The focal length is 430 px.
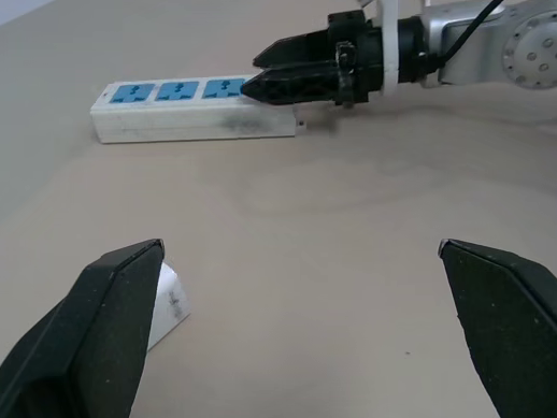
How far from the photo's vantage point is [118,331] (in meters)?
0.072

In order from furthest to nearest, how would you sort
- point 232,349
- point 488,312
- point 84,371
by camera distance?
1. point 232,349
2. point 488,312
3. point 84,371

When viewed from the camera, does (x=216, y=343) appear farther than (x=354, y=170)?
No

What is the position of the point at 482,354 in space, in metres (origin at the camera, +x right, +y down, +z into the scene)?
(0.042, 0.030, 0.087)

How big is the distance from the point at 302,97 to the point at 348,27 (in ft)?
0.201

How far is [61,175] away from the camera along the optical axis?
355 mm

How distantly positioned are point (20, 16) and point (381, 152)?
69.3 cm

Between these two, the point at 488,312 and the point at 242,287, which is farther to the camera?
the point at 242,287

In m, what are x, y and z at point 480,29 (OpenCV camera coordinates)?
(0.143, -0.128, 0.309)

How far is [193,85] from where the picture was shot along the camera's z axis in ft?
1.233

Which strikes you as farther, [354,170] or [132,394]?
[354,170]

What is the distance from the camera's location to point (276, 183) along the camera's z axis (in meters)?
0.324

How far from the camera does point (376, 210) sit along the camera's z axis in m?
0.296

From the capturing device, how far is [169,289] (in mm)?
210

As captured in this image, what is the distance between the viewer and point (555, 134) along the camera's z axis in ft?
1.122

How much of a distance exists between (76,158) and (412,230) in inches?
11.43

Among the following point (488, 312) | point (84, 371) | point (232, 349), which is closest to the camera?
point (84, 371)

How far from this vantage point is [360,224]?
0.286m

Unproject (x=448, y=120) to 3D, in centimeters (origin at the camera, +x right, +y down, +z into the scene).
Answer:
(14.5, -7.5, 36.8)

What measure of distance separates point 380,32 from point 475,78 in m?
0.084

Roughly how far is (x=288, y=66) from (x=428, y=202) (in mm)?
148

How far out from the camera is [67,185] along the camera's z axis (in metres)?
0.344

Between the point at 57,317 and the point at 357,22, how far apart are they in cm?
31.9
